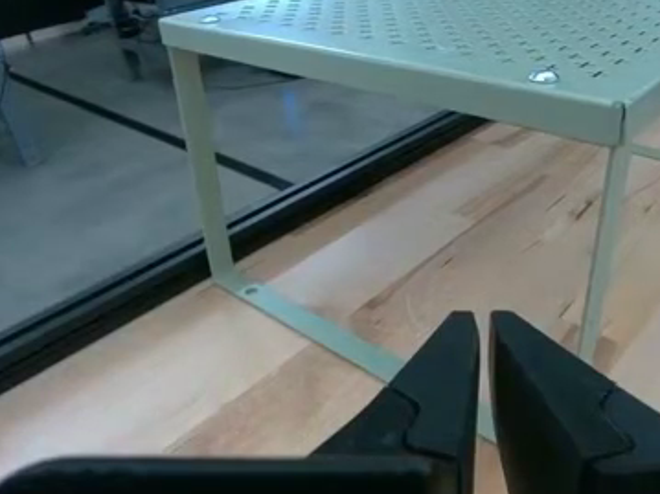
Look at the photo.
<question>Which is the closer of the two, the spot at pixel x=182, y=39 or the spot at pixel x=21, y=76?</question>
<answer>The spot at pixel x=182, y=39.</answer>
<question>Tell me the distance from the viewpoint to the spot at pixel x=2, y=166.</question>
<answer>314.2 cm.</answer>
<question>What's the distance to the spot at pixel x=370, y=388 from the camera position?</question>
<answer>28.6 cm.</answer>
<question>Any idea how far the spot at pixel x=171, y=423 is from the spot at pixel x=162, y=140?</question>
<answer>309.0 cm.</answer>
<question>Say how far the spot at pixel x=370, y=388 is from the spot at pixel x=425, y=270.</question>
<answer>10.0 cm.</answer>
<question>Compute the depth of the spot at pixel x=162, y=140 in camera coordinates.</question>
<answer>321.6 cm.</answer>
